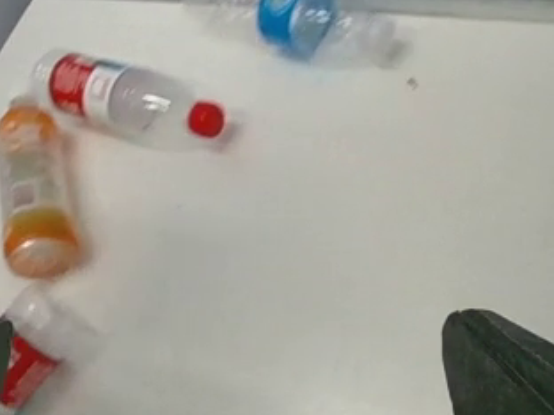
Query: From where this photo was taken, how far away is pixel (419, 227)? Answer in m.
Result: 0.579m
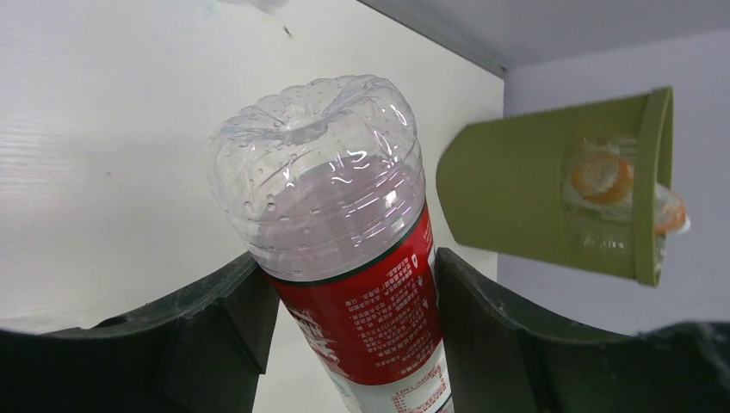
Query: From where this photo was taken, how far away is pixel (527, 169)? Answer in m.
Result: 0.522m
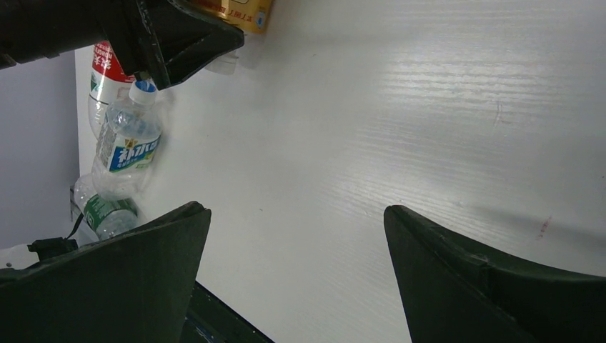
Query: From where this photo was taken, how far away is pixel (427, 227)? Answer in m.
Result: 0.108m
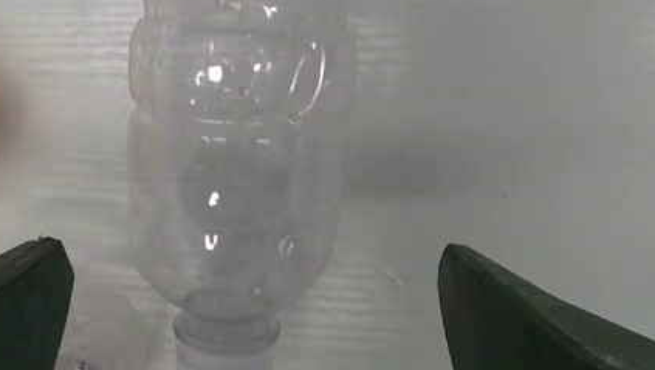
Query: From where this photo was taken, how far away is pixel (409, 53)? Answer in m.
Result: 0.224m
